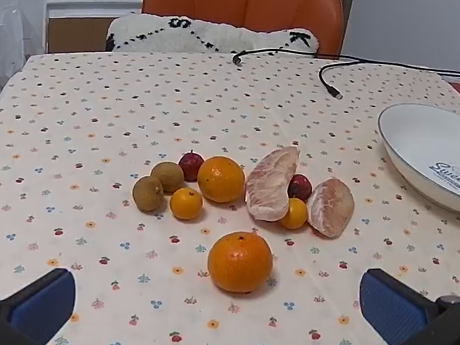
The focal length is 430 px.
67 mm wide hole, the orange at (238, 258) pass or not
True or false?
True.
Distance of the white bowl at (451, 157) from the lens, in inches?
18.3
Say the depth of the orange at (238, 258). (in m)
0.272
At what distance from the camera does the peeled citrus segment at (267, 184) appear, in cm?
35.3
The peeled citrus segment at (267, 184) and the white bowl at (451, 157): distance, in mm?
263
